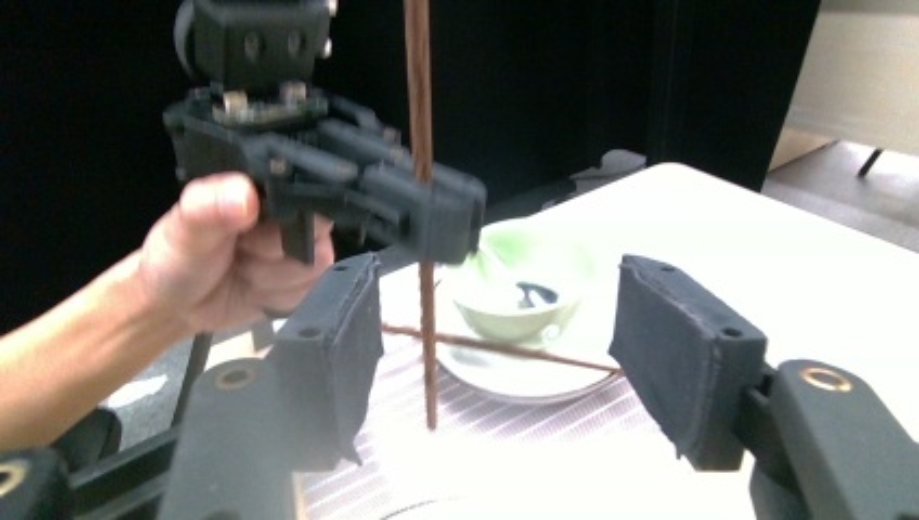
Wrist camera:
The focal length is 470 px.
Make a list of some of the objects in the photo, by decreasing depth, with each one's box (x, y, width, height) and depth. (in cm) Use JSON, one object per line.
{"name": "light green bowl", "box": [442, 219, 152, 130], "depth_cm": 39.9}
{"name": "white plate", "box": [436, 273, 182, 130], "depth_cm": 38.6}
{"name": "striped placemat", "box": [301, 336, 358, 184], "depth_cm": 32.3}

